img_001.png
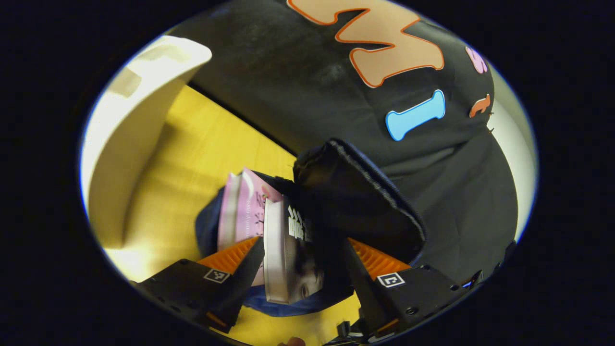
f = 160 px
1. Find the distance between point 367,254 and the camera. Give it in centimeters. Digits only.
9.8
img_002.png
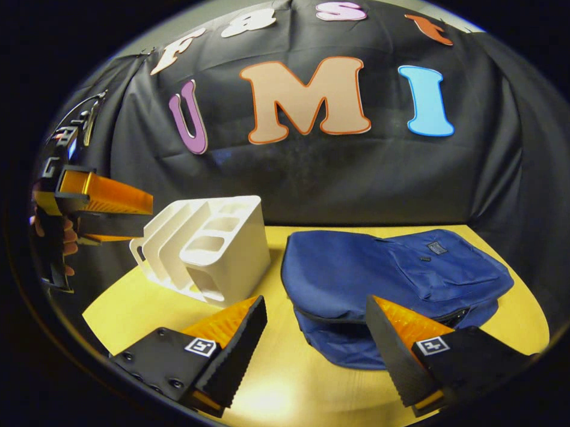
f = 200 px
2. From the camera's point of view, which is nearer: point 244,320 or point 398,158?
point 244,320
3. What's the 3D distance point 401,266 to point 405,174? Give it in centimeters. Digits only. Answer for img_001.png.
56.8
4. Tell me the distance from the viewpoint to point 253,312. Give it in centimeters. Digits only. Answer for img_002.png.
11.1
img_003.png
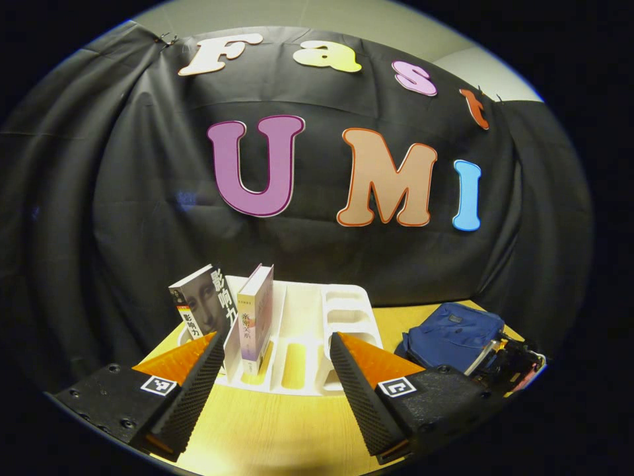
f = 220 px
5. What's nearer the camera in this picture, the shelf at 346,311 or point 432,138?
shelf at 346,311
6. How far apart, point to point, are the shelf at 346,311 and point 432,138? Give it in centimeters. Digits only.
61.6
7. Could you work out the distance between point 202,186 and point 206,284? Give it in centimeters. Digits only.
33.8
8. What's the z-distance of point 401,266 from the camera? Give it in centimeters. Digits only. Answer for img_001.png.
7.2
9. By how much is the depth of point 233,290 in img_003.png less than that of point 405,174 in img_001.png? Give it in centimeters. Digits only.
8.6
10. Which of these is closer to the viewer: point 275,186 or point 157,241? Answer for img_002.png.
point 157,241
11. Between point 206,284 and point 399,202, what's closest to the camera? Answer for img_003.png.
point 206,284
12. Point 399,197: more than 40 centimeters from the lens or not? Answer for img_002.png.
Yes
